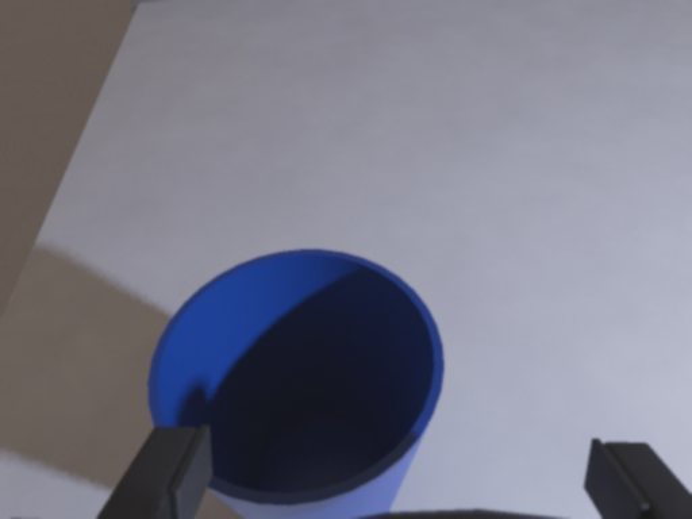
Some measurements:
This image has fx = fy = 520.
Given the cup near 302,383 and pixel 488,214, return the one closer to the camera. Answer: Going with the cup near 302,383.
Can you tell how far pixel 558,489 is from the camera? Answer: Around 22.5 centimeters.
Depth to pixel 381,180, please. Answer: I'd say 37.8 centimeters.
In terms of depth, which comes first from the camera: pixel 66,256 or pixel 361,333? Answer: Pixel 361,333 is nearer.
